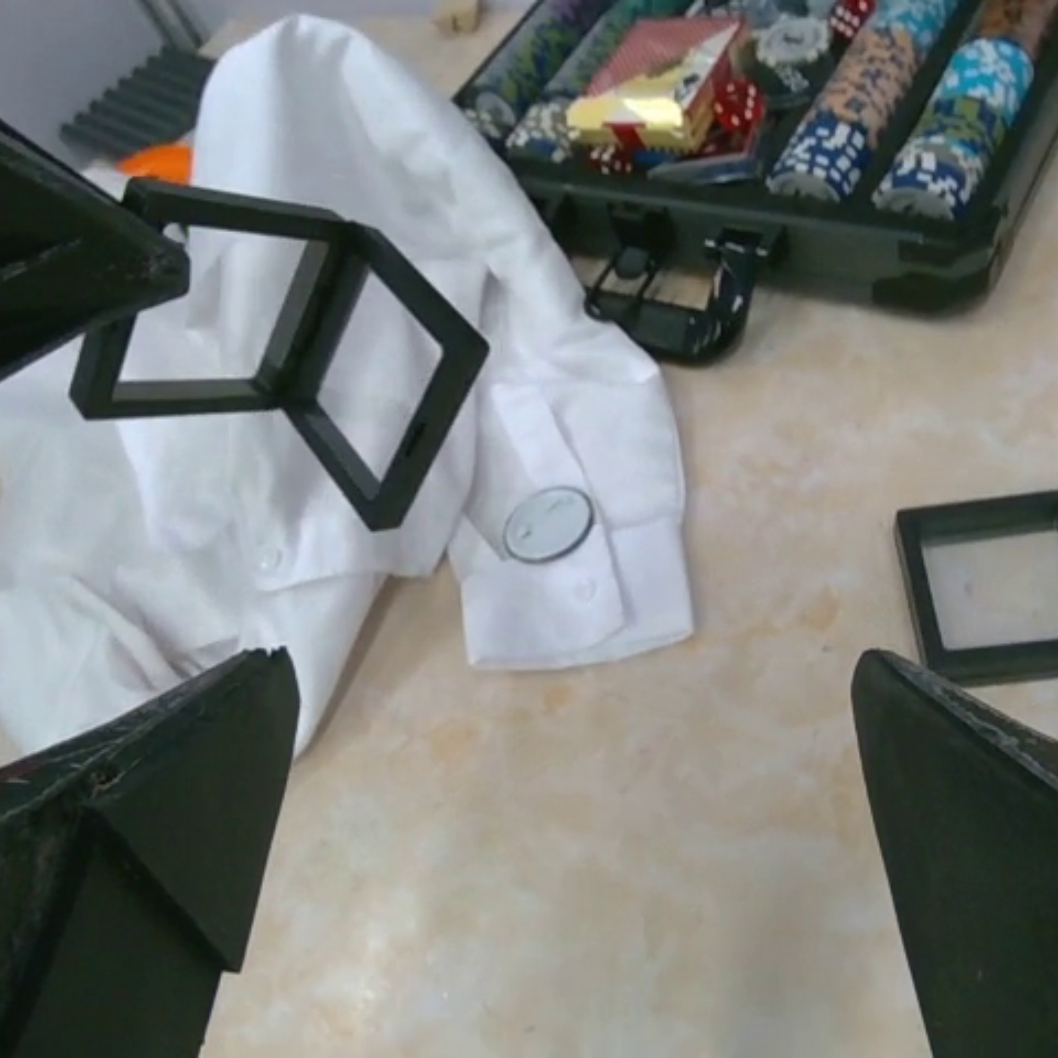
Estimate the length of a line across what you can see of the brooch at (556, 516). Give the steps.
Physical span: about 4.4 cm
Endpoints: (515, 558), (582, 491)
Span in the image = sqrt((582 - 515)^2 + (558 - 491)^2) = 95 px
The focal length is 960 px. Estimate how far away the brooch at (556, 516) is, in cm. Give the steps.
Distance = focal length * physical span / span in the image = 960 * 4.4 / 95 = 44.5 cm
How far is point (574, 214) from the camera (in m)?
0.50
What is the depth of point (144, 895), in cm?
9.8
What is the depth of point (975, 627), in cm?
36.3
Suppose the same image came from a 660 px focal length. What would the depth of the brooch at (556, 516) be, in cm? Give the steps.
Distance = focal length * physical span / span in the image = 660 * 4.4 / 95 = 30.6 cm
